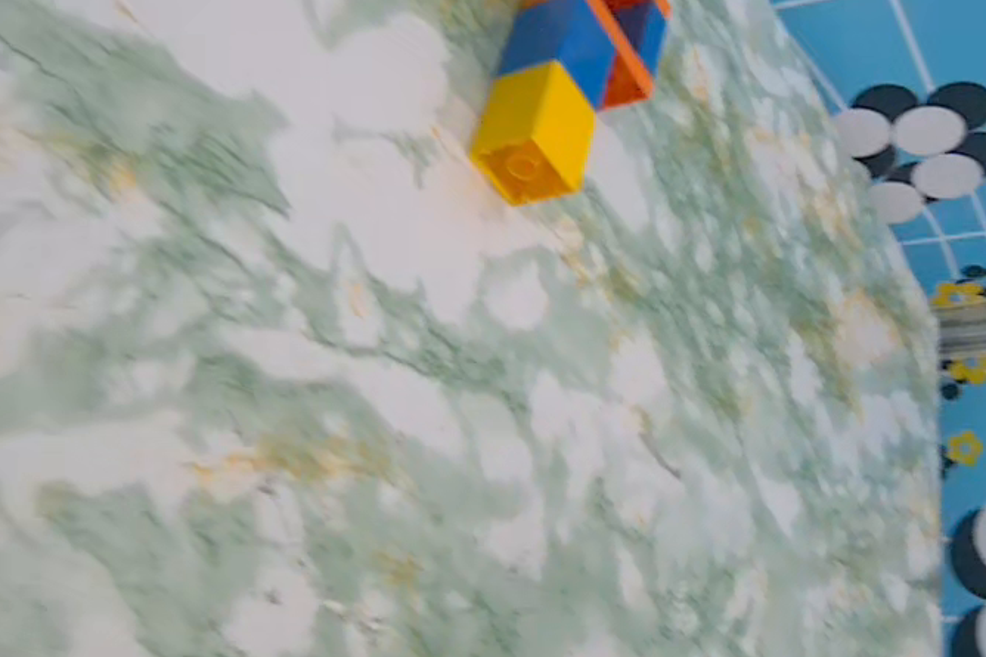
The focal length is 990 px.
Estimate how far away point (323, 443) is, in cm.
30.2
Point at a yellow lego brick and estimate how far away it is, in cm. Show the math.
Location: (538, 112)
Endpoints: (515, 74), (553, 196)
Size in pixels = sqrt((553 - 515)^2 + (196 - 74)^2) = 128 px
True size: about 4.7 cm
Depth = focal length * true size / size in pixels = 990 * 4.7 / 128 = 36.4 cm
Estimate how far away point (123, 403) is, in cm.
24.9
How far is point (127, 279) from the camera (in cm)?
25.6
